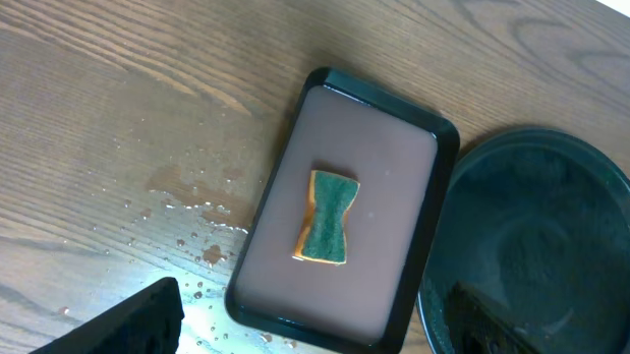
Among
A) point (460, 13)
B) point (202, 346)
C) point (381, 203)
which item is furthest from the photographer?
point (460, 13)

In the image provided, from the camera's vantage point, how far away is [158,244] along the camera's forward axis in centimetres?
33.3

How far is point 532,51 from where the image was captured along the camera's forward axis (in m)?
0.459

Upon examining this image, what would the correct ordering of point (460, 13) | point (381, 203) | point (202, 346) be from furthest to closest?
point (460, 13), point (381, 203), point (202, 346)

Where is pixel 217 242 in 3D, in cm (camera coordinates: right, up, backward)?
(-10.2, -6.9, -34.5)

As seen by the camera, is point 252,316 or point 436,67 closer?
point 252,316

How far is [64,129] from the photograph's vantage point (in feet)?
1.068

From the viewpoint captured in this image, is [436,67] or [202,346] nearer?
[202,346]

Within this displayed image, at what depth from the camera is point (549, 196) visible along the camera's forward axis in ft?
1.414

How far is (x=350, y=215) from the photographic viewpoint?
14.72 inches

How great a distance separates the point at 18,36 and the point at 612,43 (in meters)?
0.759

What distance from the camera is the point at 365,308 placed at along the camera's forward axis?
36.6 centimetres

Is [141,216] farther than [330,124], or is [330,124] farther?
[330,124]

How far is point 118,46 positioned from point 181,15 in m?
0.074

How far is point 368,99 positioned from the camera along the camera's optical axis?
0.388 meters

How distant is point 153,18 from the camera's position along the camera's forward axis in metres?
0.355

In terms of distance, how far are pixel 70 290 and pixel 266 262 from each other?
187 millimetres

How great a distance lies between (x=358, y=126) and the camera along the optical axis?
0.387m

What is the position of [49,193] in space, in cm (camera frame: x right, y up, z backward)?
(-25.8, -1.6, -31.7)

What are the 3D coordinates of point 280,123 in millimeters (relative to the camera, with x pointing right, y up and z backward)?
(-39, 60, -373)

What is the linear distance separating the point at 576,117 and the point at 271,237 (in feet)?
1.493

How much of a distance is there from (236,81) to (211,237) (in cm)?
17.2

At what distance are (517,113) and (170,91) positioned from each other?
0.436m
